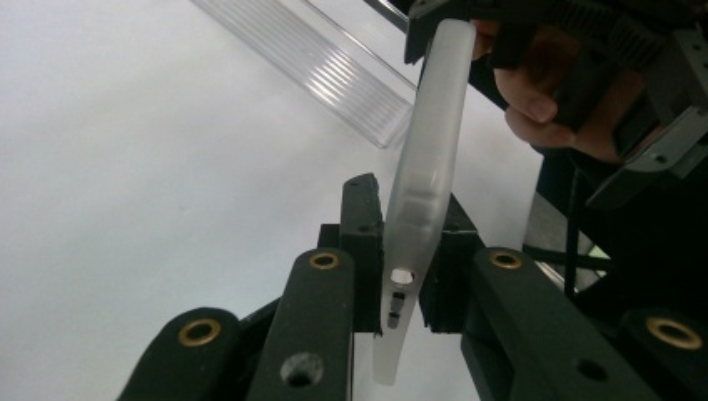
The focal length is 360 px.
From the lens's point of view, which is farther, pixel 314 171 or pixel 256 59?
pixel 256 59

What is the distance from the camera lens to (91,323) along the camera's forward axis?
18.0cm

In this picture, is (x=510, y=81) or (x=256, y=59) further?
(x=256, y=59)

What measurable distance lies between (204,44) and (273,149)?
0.120m

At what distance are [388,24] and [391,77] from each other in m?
0.109

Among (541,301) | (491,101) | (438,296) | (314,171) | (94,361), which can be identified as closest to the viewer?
(541,301)

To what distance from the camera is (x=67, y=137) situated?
22.3 centimetres

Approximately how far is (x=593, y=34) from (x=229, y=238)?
226mm

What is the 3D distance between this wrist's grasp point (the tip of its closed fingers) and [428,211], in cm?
3.7

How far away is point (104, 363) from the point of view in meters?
0.174

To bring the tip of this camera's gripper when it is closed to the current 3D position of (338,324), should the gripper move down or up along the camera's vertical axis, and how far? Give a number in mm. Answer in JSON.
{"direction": "down", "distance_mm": 18}

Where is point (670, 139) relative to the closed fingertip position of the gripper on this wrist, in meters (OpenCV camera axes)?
(0.095, -0.022, 0.007)

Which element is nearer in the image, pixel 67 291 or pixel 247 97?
pixel 67 291

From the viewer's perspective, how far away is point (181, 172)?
9.65 inches

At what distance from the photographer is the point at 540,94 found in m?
0.204

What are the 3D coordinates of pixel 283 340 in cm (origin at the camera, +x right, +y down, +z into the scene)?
(-1.1, 2.1, 5.4)

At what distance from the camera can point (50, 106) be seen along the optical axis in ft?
0.752

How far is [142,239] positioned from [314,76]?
0.738 feet

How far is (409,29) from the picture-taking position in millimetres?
156

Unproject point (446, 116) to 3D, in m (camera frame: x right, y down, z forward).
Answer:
(0.021, -0.019, 0.081)

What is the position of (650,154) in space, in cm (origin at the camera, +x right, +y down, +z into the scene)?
(9.6, -1.5, 11.7)

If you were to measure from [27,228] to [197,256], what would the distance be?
0.085 meters

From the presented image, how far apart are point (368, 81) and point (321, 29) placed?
8.2 cm

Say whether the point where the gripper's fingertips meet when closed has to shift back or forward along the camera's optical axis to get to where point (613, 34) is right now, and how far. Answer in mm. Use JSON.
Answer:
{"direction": "forward", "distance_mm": 46}

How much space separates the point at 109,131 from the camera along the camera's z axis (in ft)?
0.779

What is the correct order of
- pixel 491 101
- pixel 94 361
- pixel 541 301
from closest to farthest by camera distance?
pixel 541 301
pixel 94 361
pixel 491 101

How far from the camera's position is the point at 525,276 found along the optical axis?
68mm
